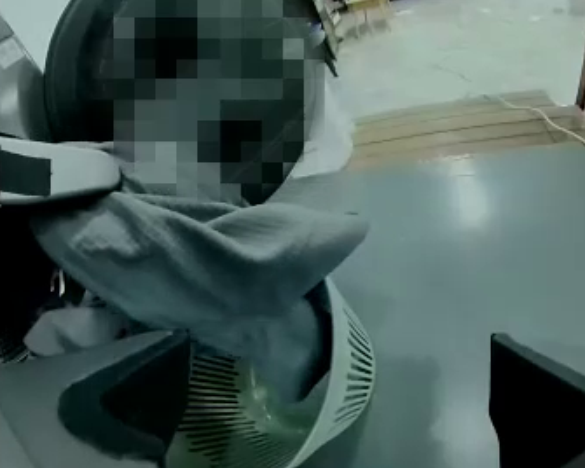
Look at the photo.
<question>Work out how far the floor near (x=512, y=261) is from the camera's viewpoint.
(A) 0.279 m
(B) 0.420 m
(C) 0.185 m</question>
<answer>(B)</answer>
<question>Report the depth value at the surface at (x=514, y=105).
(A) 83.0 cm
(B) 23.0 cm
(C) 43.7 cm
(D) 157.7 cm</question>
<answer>(A)</answer>
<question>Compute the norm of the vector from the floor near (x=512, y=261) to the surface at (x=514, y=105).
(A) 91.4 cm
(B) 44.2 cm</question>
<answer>(A)</answer>
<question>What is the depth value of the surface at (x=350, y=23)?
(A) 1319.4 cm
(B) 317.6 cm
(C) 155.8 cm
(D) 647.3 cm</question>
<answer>(B)</answer>
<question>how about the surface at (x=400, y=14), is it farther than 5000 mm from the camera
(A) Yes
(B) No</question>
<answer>(B)</answer>
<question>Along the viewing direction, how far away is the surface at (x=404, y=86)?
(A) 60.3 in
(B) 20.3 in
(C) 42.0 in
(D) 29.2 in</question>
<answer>(A)</answer>
